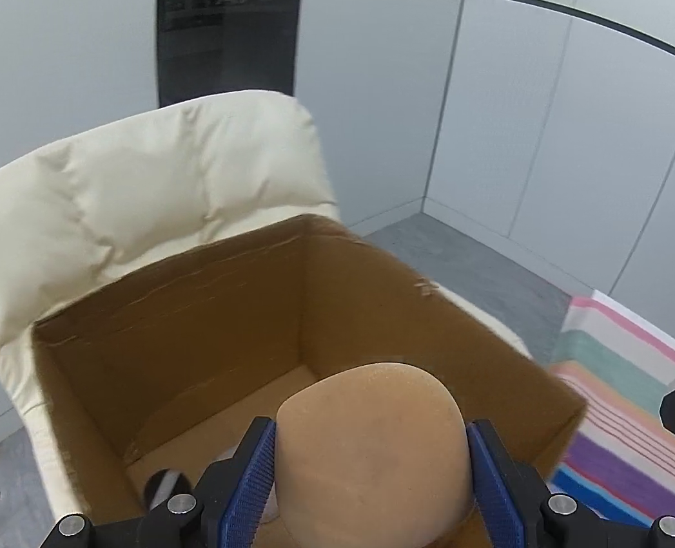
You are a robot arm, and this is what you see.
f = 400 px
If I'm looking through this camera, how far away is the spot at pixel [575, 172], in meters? roughly 1.190 meters
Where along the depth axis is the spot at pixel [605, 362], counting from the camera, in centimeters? roughly 47.8 centimeters
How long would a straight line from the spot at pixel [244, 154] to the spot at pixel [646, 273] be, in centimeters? roughly 135.1 centimeters
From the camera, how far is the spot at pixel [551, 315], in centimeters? roughly 127.0 centimeters
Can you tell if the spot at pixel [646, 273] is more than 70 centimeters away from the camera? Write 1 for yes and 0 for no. 1
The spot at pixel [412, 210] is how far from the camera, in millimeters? roughly 1736 millimeters
